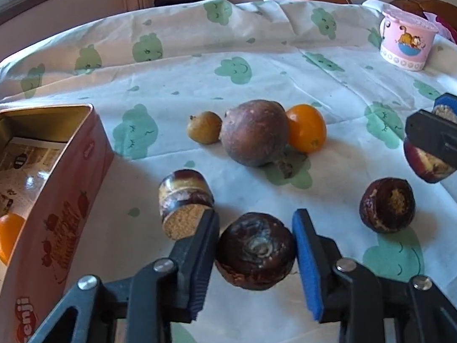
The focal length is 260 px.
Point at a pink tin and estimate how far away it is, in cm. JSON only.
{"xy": [60, 200], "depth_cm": 11.9}
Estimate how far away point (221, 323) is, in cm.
10.8
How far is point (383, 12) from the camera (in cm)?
33.6
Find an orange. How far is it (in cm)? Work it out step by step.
Location: (307, 127)
Endpoints: (305, 104), (309, 153)
Apparent size = sqrt((309 - 305)^2 + (153 - 104)^2) = 49 px
True size ≈ 3.8 cm
Distance = focal length * true size / apparent size = 260 * 3.8 / 49 = 20.2 cm
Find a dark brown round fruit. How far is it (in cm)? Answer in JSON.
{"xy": [256, 250], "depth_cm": 10.1}
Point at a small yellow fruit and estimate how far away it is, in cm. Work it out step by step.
Location: (204, 127)
Endpoints: (201, 144), (206, 111)
Apparent size = sqrt((206 - 201)^2 + (144 - 111)^2) = 33 px
True size ≈ 2.6 cm
Distance = focal length * true size / apparent size = 260 * 2.6 / 33 = 20.5 cm
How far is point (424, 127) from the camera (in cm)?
9.8
